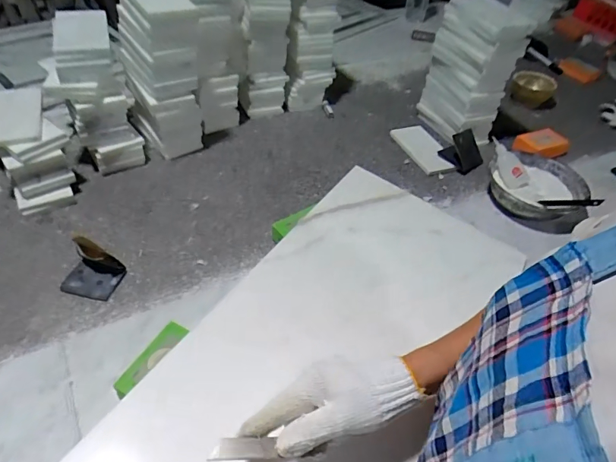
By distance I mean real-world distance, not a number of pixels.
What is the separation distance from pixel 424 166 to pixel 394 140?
9.3 centimetres

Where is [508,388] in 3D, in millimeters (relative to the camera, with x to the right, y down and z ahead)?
(111, 87, 242)

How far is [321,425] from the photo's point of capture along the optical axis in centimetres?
36.7

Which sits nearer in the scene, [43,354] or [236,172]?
[43,354]

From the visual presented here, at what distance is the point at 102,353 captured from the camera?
0.511 metres

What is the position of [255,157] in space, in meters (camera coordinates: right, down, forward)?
(-0.099, -0.139, 0.827)

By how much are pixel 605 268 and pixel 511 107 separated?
1.009 metres

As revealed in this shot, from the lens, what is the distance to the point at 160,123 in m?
0.757

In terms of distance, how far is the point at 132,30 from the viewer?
0.719 meters

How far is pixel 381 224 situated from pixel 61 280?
0.460m

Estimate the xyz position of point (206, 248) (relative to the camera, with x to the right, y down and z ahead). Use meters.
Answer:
(-0.153, 0.026, 0.655)

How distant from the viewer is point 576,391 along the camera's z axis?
20.5cm

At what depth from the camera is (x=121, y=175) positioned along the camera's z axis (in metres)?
0.757

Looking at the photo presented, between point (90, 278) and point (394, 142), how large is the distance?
63.2 centimetres

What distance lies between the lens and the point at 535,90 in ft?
3.753

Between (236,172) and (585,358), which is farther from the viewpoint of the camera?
(236,172)

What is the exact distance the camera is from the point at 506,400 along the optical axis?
0.238 m

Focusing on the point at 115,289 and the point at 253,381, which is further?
the point at 115,289

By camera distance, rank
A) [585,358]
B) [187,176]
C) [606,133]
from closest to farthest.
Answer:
[585,358] < [187,176] < [606,133]

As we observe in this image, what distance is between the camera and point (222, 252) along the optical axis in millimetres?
650

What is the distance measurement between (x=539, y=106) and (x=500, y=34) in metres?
0.412

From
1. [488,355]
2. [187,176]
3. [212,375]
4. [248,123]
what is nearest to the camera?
[488,355]

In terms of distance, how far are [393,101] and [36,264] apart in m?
0.835
